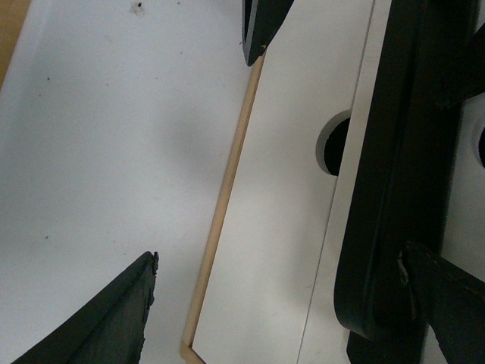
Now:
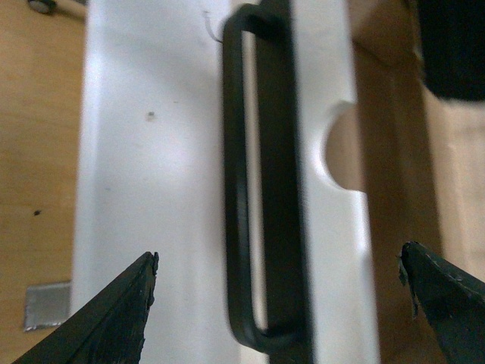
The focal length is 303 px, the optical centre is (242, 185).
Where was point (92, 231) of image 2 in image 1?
[8, 125]
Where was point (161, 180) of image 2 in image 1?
[129, 93]
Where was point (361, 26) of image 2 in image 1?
out of view
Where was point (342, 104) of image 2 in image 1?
moved
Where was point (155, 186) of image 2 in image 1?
[119, 99]
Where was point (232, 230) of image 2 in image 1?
moved
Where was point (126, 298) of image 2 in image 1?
on the gripper
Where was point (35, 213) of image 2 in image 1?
hidden
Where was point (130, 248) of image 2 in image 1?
[60, 165]
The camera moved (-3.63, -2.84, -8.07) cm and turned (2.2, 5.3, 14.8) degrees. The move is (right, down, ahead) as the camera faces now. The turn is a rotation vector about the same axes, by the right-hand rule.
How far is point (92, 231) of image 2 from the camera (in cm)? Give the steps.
In image 1: (8, 125)
Lens distortion: small
With the camera's turn undone = (8, 125) rotated by (-2.2, -5.3, -14.8) degrees = (-46, 203)
Shift in x = -46 - 92 = -138 px
Pixels from centre = -46 - 242 = -288 px
Depth = (focal length * move right - pixels from centre * move ahead) / shift = (303 * (-3.63) - (-288) * (-8.07)) / (-138) = (-1099.89 - 2324.16) / (-138) = -3424.05 / (-138) = 24.8 cm
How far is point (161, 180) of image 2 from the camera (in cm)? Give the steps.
In image 1: (129, 93)
Lens distortion: small
With the camera's turn undone = (129, 93) rotated by (-2.2, -5.3, -14.8) degrees = (78, 138)
Shift in x = 78 - 161 = -83 px
Pixels from centre = 78 - 242 = -164 px
Depth = (focal length * move right - pixels from centre * move ahead) / shift = (303 * (-3.63) - (-164) * (-8.07)) / (-83) = (-1099.89 - 1323.48) / (-83) = -2423.37 / (-83) = 29.2 cm
